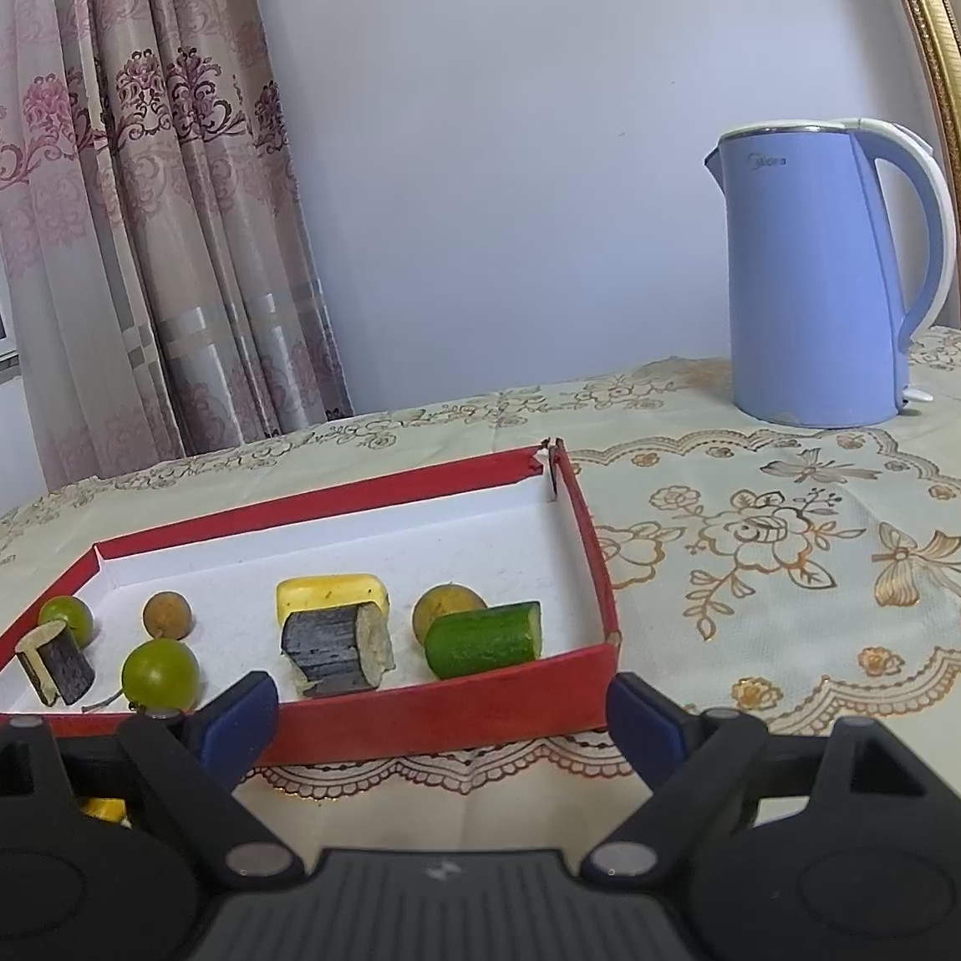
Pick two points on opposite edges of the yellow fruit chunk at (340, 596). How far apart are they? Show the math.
Actual size ≈ 4.9 cm
Endpoints: (276, 604), (386, 591)
Size in pixels = sqrt((386 - 276)^2 + (604 - 591)^2) = 111 px
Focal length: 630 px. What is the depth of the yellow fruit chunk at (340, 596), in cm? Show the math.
Depth = focal length * actual size / size in pixels = 630 * 4.9 / 111 = 27.8 cm
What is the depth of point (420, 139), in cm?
105.4
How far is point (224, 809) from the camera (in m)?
0.07
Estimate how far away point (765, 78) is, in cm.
69.0
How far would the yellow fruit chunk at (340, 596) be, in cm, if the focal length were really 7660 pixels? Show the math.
Depth = focal length * actual size / size in pixels = 7660 * 4.9 / 111 = 338.1 cm
